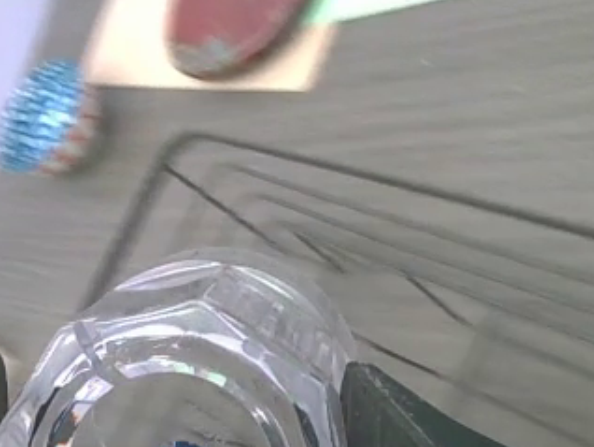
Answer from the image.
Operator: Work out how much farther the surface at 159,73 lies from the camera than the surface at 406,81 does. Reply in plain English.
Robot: 16.4 centimeters behind.
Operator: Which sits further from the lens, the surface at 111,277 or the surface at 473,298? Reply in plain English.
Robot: I'd go with the surface at 111,277.
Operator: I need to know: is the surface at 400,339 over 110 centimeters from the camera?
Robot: No
